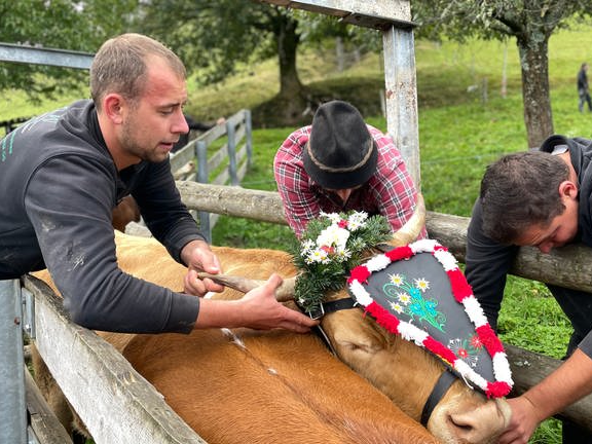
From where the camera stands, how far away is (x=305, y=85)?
30.9 metres

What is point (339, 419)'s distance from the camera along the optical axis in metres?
2.30

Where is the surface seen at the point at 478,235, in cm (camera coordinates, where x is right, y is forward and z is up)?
(80, 322, -6)

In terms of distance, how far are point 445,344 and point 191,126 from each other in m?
11.8

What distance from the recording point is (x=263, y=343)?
9.27ft

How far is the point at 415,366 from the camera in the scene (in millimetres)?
2757

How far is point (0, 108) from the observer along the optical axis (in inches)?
1339

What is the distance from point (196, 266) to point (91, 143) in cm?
82

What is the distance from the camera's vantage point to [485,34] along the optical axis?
33.1 feet

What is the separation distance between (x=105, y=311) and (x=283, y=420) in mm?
646

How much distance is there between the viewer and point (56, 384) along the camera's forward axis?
14.9 ft

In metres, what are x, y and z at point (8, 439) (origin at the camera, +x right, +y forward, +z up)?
(-1.18, 3.09, -0.90)

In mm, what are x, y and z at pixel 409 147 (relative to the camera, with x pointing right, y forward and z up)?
(710, 4576, 466)

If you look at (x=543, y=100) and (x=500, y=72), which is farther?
(x=500, y=72)

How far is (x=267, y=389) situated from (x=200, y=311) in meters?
0.34

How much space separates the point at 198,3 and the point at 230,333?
2398 cm

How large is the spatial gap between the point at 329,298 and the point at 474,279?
71 cm

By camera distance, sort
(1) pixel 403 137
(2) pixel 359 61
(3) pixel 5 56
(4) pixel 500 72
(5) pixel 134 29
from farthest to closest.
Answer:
(2) pixel 359 61
(4) pixel 500 72
(5) pixel 134 29
(3) pixel 5 56
(1) pixel 403 137

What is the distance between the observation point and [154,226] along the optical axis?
138 inches

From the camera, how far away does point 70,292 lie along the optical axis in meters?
2.33

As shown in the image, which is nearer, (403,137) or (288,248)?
(288,248)

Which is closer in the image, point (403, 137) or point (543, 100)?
point (403, 137)

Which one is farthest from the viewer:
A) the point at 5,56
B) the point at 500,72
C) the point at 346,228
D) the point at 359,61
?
the point at 359,61
